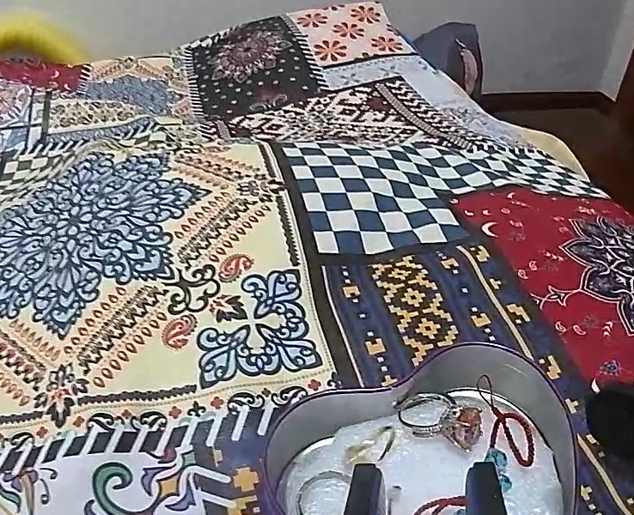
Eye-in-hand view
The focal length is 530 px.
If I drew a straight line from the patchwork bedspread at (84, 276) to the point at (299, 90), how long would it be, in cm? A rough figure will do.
The estimated distance from the point at (299, 90) to the patchwork bedspread at (84, 276) is 41cm.
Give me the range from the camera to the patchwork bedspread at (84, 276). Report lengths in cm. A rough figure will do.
The patchwork bedspread at (84, 276) is at a depth of 23cm.
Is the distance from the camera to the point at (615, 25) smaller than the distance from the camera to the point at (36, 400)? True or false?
False
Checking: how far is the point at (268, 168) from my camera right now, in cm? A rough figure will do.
From the viewpoint of this photo, the point at (268, 168) is 30cm away.
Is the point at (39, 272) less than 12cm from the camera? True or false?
False
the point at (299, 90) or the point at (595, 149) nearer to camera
Of the point at (299, 90) and the point at (595, 149), the camera is closer to the point at (299, 90).
